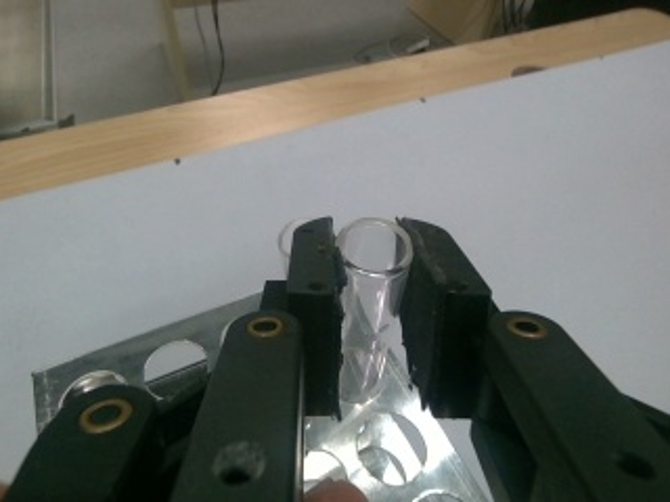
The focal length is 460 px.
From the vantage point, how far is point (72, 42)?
6.091 feet

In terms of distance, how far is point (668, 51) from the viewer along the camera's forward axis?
0.445 meters

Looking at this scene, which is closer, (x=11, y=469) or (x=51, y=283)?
(x=11, y=469)

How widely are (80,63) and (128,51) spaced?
0.193 meters

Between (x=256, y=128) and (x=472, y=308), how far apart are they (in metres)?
0.326

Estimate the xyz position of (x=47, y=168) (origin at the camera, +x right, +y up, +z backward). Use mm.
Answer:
(-215, 62, -331)

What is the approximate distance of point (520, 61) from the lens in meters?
0.464

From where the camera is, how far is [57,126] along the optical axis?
145.6 cm

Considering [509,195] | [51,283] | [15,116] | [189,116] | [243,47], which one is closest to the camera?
[51,283]

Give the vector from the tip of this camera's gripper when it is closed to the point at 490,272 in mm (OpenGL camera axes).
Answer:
(81, -10, -147)

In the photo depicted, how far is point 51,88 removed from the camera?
63.38 inches

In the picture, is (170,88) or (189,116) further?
(170,88)

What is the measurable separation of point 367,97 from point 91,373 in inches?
13.54

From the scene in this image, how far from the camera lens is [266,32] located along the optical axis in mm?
1900

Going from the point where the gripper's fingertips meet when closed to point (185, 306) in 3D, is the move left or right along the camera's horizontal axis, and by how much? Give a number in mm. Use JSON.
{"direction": "left", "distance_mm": 84}

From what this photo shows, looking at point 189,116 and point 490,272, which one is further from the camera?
point 189,116

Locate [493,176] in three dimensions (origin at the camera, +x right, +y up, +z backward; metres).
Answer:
(0.108, 0.051, -0.313)

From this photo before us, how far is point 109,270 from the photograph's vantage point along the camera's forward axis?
9.67 inches

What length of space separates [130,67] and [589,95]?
1.771 metres

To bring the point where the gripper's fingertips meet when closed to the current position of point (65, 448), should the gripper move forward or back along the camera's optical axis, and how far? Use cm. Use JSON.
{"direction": "back", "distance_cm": 5.9}

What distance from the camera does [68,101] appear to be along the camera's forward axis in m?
1.561

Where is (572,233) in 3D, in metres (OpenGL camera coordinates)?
(0.146, 0.011, -0.282)

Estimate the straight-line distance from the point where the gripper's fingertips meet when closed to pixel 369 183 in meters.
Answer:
0.198

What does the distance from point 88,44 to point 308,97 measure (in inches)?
74.51

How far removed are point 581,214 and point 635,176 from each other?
6.5 centimetres

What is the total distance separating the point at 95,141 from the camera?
1.162ft

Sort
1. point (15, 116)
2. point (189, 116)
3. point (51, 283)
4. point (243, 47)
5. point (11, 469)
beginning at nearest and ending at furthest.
point (11, 469), point (51, 283), point (189, 116), point (15, 116), point (243, 47)
